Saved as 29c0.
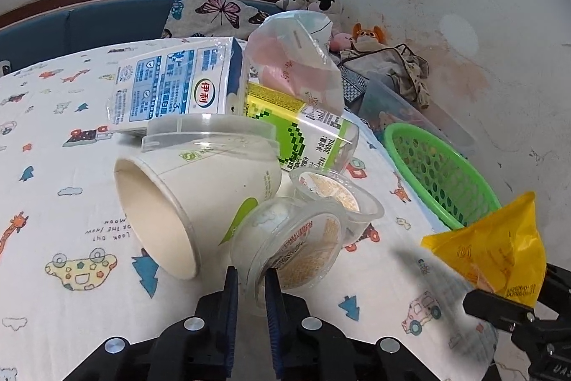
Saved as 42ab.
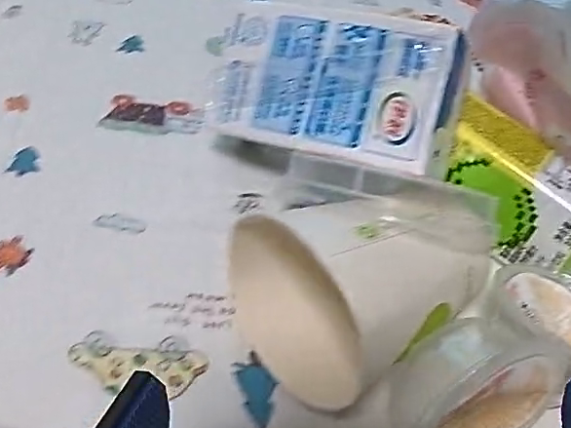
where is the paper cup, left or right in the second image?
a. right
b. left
a
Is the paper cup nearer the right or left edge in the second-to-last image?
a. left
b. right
a
